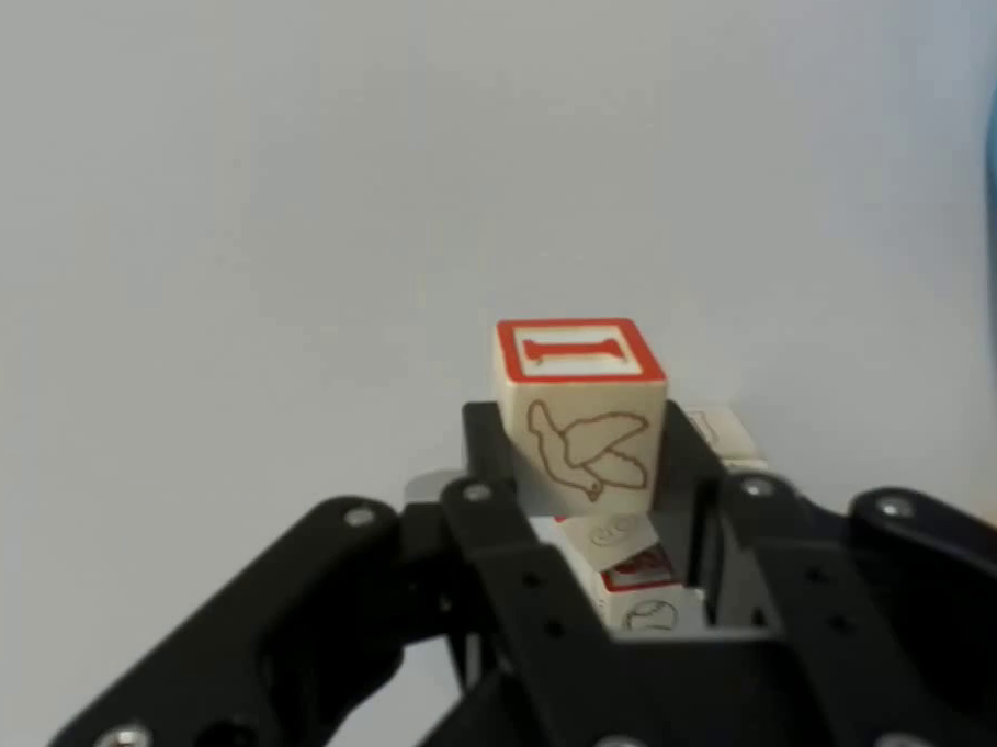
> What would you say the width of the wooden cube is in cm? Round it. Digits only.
3
